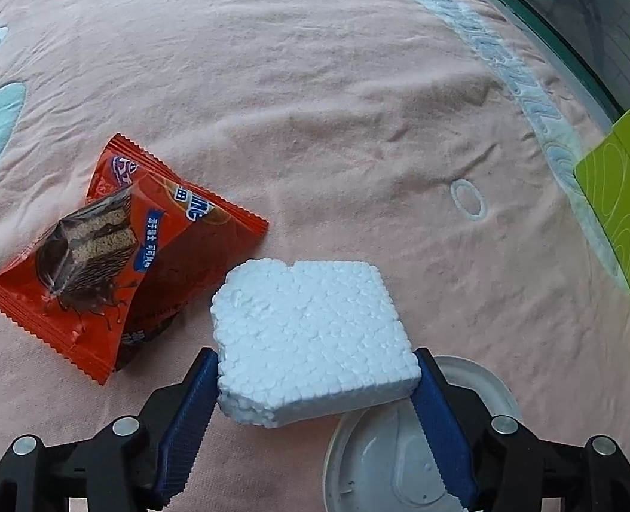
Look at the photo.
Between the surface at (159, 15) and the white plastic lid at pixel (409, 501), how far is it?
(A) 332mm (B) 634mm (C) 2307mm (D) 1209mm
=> (A)
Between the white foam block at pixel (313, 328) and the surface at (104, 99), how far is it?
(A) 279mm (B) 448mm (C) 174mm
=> (C)
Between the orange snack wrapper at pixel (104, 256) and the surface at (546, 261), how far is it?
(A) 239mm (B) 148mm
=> (A)
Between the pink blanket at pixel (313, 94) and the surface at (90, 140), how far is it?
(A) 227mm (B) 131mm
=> (B)
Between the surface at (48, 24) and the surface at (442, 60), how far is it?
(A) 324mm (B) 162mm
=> (A)
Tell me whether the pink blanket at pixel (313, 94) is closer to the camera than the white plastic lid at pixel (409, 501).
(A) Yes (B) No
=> (B)
